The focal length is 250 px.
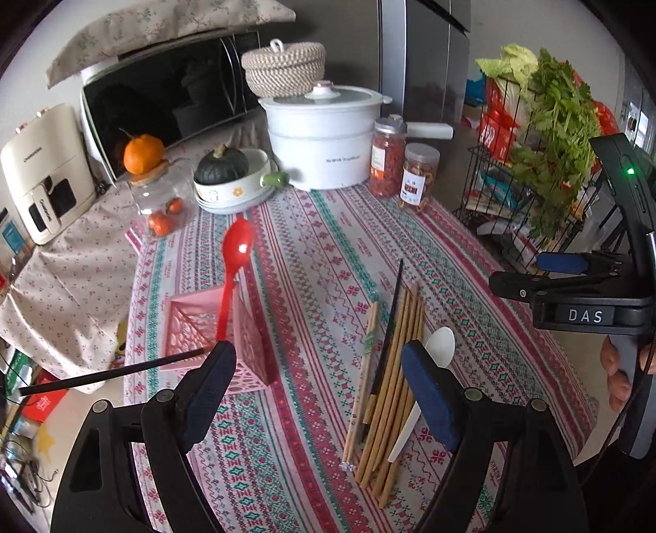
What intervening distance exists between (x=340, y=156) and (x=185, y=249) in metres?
0.322

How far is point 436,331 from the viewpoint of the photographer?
27.2 cm

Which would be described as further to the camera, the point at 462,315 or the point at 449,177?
the point at 449,177

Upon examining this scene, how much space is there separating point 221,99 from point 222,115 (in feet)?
0.147

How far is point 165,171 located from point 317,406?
1.514ft

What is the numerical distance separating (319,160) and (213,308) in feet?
1.052

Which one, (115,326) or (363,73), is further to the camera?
(363,73)

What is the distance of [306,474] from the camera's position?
192 millimetres

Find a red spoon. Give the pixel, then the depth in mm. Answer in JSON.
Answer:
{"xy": [234, 267], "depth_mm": 216}

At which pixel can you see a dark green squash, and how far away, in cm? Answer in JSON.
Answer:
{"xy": [222, 166], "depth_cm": 39.5}

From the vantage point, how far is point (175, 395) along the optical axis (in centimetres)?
7.0

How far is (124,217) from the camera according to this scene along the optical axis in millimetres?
478

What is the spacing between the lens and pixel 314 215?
438 mm

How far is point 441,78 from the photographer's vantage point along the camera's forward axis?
63.3 centimetres

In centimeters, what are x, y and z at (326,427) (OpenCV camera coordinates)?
(0.6, 15.5, 22.6)

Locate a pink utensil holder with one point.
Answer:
[250,349]

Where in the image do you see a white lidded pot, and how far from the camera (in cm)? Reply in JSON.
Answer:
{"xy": [324, 135], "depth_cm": 38.0}

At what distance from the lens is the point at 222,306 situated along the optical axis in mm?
221

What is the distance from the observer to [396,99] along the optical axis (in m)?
0.532

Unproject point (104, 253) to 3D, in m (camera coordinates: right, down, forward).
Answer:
(-0.549, -0.057, 0.462)

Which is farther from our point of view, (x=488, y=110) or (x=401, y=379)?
(x=488, y=110)

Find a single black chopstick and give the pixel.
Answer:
(111,371)
